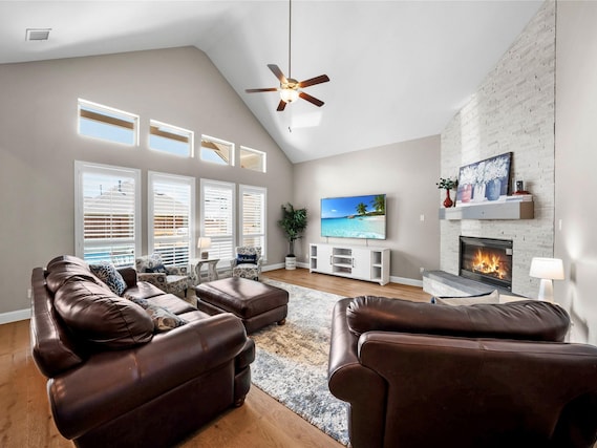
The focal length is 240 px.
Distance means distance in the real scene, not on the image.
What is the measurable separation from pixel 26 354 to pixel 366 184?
579 cm

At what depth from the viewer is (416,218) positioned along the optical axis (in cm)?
497

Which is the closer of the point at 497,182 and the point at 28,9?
the point at 28,9

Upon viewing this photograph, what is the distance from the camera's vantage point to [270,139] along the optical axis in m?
6.45

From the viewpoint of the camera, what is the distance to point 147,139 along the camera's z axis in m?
4.37

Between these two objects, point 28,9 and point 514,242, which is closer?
point 28,9

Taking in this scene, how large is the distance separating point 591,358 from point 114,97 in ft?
18.7

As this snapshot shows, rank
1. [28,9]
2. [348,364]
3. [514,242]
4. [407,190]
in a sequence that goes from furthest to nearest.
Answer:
[407,190] → [514,242] → [28,9] → [348,364]

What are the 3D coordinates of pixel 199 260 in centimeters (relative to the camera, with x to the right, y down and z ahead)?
(-182, 68, 454)

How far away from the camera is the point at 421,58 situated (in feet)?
11.9

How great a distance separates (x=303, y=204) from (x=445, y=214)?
11.7 ft

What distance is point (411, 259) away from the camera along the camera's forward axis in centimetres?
503

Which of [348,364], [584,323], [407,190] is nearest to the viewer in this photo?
[348,364]

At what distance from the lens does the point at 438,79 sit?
3.80 m

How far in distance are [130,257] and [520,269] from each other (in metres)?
5.77

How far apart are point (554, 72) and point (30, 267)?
22.3 ft

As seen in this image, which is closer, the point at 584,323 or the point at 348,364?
the point at 348,364

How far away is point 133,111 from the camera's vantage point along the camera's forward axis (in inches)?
166

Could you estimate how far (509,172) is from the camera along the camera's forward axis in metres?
3.20

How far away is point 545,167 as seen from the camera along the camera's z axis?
2759mm

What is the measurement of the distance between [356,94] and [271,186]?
2999 mm

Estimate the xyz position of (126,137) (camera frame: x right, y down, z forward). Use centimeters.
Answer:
(-292, -146, 421)

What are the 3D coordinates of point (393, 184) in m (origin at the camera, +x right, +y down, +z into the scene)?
(2.07, -0.86, 5.27)
